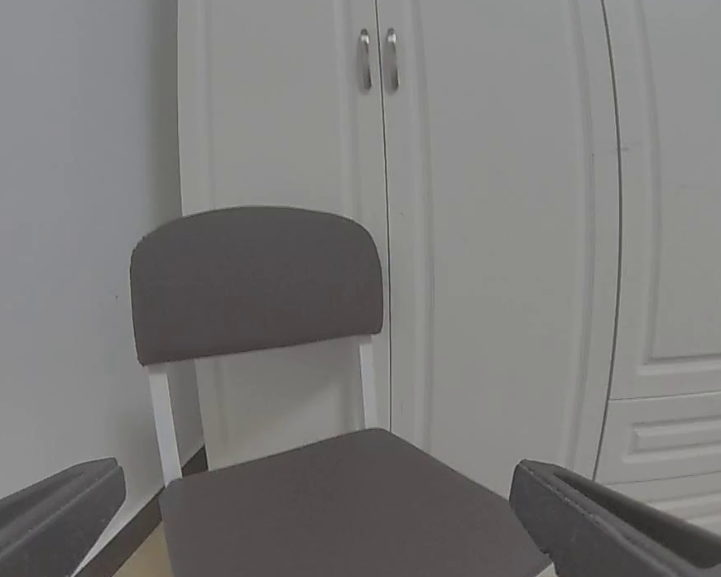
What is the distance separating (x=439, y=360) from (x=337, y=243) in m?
0.281

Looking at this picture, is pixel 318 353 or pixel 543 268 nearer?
pixel 543 268

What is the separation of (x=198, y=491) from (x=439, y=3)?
84.2 cm

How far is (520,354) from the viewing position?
0.734m

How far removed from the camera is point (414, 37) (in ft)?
2.157

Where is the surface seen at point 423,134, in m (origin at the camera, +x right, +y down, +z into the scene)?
(0.108, -0.255, 0.688)

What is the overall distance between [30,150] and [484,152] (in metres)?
0.806

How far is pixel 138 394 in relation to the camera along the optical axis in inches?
37.74

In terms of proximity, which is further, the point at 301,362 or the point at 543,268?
the point at 301,362

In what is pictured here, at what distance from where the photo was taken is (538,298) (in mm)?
712

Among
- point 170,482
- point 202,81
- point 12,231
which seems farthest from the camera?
point 202,81

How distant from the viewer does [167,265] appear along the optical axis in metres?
0.520

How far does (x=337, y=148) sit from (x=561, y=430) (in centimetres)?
65.3

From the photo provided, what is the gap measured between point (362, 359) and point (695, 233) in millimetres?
627

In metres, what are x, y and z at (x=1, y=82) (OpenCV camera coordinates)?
(-0.607, -0.346, 0.528)

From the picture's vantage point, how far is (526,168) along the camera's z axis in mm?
674

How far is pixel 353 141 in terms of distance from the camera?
0.707m

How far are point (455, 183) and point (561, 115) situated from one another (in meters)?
0.214

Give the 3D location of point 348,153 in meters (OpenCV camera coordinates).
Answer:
(-0.018, -0.230, 0.712)

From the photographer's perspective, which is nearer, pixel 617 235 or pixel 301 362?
pixel 617 235

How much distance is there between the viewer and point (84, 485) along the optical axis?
7.5 centimetres

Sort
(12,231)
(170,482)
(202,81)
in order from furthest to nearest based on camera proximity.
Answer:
(202,81) > (12,231) > (170,482)

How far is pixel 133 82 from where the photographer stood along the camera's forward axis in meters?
0.901
